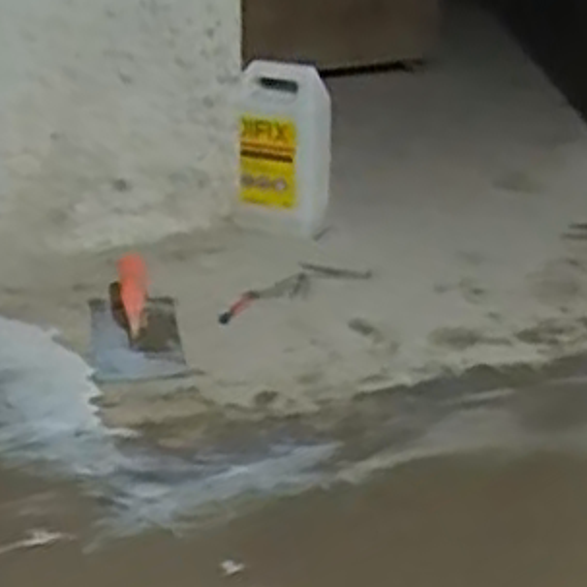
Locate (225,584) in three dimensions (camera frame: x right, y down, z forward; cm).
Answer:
(-6.1, 26.0, 100.1)

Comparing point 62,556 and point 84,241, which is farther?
point 84,241

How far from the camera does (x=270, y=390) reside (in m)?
1.320

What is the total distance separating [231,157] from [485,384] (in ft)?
1.907

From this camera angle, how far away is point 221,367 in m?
1.420

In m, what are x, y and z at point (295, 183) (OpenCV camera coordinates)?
(0.003, -0.177, 1.789)

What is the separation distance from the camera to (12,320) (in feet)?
5.212

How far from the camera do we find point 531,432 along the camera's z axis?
123.0 centimetres

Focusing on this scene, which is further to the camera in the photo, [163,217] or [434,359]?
[163,217]

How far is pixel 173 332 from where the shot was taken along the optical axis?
1469 mm

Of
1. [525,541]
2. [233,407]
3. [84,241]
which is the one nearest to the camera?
[525,541]

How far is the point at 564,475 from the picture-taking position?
1.145 meters

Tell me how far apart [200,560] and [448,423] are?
362mm

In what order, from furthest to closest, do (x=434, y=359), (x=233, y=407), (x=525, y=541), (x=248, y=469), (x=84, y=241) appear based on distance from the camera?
(x=84, y=241) > (x=434, y=359) > (x=233, y=407) > (x=248, y=469) > (x=525, y=541)

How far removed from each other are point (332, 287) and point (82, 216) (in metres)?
0.386

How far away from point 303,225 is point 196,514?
0.803m

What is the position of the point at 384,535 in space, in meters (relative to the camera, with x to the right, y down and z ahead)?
(0.087, 0.231, 1.063)

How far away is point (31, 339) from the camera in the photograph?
151.7 centimetres

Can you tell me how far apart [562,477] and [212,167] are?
78.8cm

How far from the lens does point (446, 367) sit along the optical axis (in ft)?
4.617

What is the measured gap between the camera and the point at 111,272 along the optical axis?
1721 mm

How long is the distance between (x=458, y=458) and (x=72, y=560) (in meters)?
0.418

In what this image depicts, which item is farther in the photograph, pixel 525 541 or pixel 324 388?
pixel 324 388
